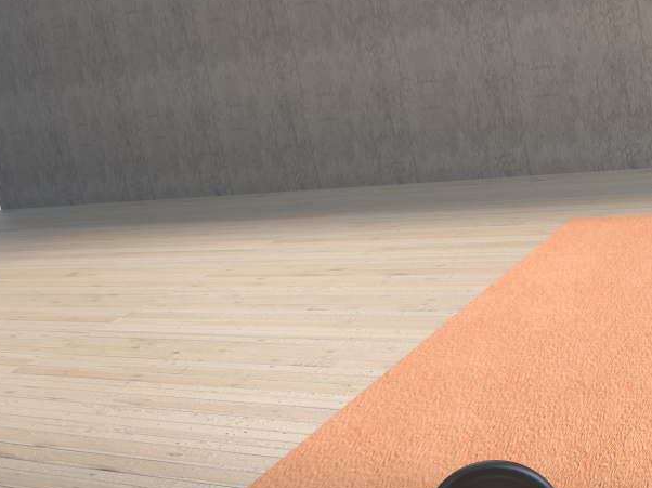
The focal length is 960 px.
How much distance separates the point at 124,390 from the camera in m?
2.21

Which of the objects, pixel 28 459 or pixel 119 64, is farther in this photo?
pixel 119 64

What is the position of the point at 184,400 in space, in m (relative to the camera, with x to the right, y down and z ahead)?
(-0.30, 0.33, 2.08)

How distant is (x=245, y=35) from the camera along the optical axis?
424 centimetres

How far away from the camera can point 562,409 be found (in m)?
1.67

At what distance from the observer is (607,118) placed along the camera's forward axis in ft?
11.4

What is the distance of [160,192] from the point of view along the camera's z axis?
4792mm

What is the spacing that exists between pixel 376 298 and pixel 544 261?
461mm

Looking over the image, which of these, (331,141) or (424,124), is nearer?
(424,124)

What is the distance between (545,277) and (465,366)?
0.56m

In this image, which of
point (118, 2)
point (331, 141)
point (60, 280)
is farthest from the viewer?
point (118, 2)

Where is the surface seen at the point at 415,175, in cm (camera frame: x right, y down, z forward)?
(37, -28, 398)

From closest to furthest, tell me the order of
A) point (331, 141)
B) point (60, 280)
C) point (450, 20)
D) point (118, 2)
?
point (60, 280)
point (450, 20)
point (331, 141)
point (118, 2)

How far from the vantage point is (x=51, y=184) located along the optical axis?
521cm

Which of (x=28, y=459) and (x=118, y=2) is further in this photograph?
(x=118, y=2)

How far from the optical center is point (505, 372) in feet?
6.14

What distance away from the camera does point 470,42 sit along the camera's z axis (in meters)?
3.66

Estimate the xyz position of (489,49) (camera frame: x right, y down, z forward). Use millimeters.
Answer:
(627, -751, 3631)

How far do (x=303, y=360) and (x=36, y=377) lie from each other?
71 centimetres

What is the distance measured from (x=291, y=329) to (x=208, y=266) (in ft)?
2.90

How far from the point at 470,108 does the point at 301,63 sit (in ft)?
2.66

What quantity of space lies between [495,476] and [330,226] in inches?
92.3

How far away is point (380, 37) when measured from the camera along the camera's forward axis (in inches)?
153
